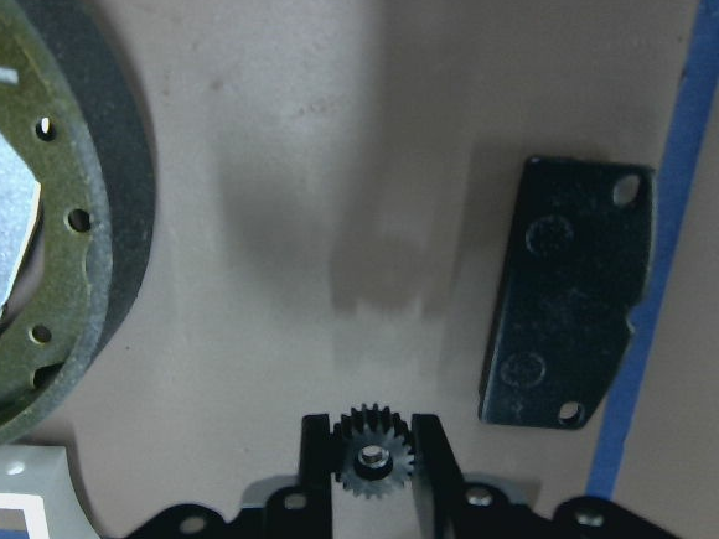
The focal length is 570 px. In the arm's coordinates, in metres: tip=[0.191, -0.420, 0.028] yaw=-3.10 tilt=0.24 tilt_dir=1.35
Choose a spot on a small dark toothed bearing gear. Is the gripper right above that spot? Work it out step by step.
Small dark toothed bearing gear: at (376, 465)
Where the gripper would land: (370, 449)
Error right in the image ≈ 0.001 m
Error up in the image ≈ 0.000 m
Image right, in the arm's axes = (cos(yaw), sin(yaw)) = (cos(-3.10), sin(-3.10)) = (-0.999, -0.042)
Image up, in the arm's axes = (-sin(yaw), cos(yaw)) = (0.042, -0.999)
Move = error right * image right + error up * image up = 0.001 * (-0.999, -0.042) + 0.000 * (0.042, -0.999) = (-0.001, 0.000) m
Goal = tip + move = (0.191, -0.420) + (-0.001, 0.000) = (0.190, -0.420) m
Length of the move = sqrt((-0.001)^2 + 0.000^2) = 0.001 m
Lined up (within 0.02 m)? 0.001 < 0.02, so yes
